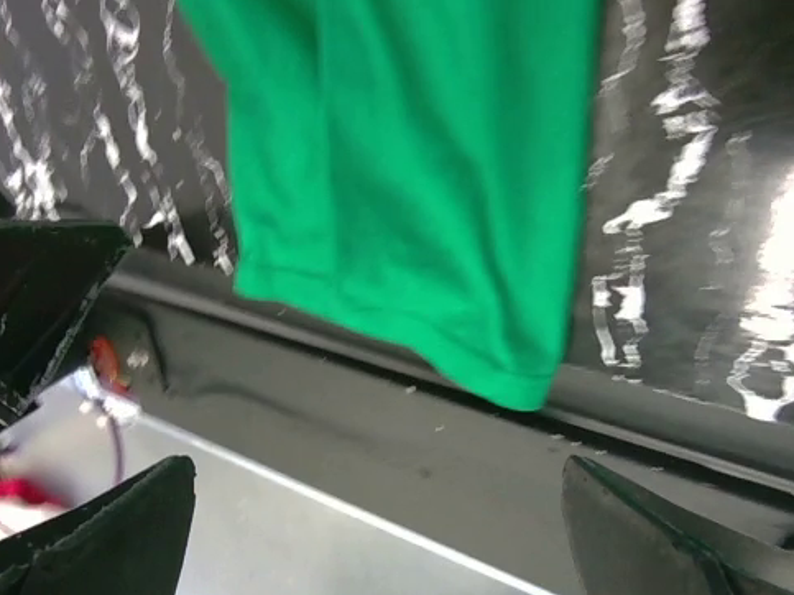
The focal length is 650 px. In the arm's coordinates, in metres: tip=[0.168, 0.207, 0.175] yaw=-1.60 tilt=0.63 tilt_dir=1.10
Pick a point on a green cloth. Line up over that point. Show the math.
Green cloth: pixel (411, 117)
Where the gripper would land: (600, 237)
Error right in the picture: about -0.077 m
Error up in the picture: about 0.042 m
Picture right, in the arm's axes = (cos(yaw), sin(yaw)) = (cos(-1.60), sin(-1.60)) = (-0.029, -1.000)
Picture up, in the arm's axes = (-sin(yaw), cos(yaw)) = (1.000, -0.029)
Move = error right * picture right + error up * picture up = -0.077 * (-0.029, -1.000) + 0.042 * (1.000, -0.029) = (0.044, 0.076) m
New position = tip + move = (0.168, 0.207) + (0.044, 0.076) = (0.212, 0.283) m
Length of the move = sqrt(0.044^2 + 0.076^2) = 0.088 m
Already lined up (within 0.02 m)? 0.088 >= 0.02, so no
